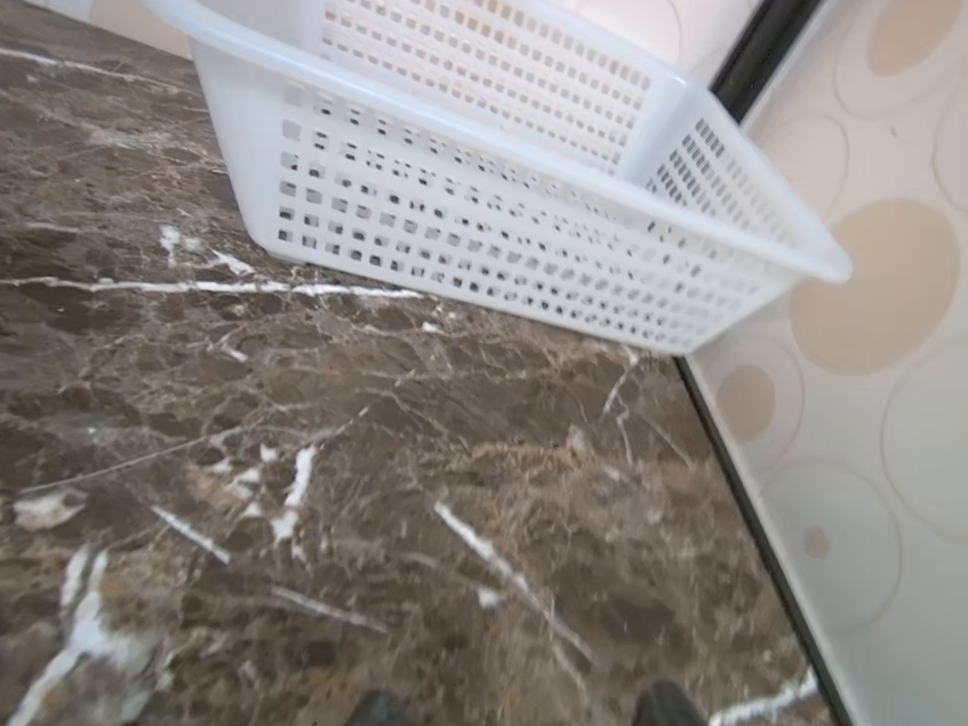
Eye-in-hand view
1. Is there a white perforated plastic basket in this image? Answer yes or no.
yes
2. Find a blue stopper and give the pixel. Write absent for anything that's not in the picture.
absent
